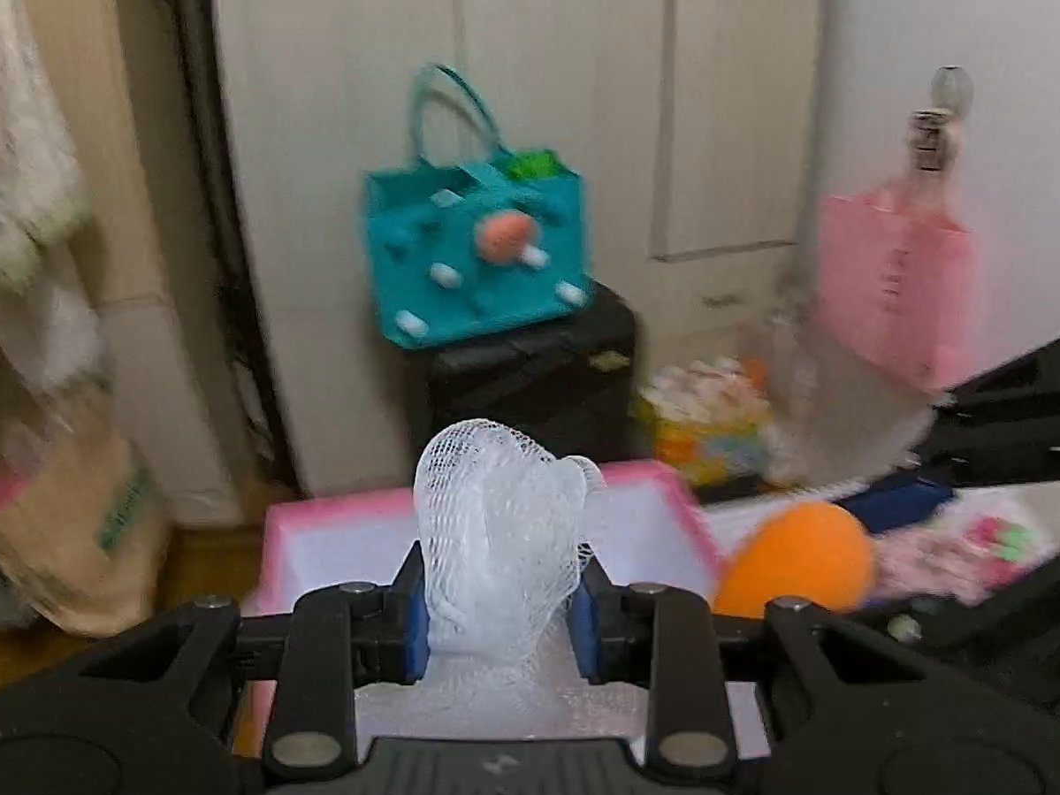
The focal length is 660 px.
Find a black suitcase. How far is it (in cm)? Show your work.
Location: (554, 379)
Edges: (408, 367), (632, 374)
Apparent size = sqrt((632 - 408)^2 + (374 - 367)^2) = 224 px
Actual size: about 34.2 cm
Distance = focal length * actual size / apparent size = 660 * 34.2 / 224 = 100.8 cm
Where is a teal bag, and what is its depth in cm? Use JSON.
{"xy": [436, 283], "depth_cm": 85.2}
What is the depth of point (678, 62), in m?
0.963
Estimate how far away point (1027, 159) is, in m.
0.653
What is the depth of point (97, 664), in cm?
7.2
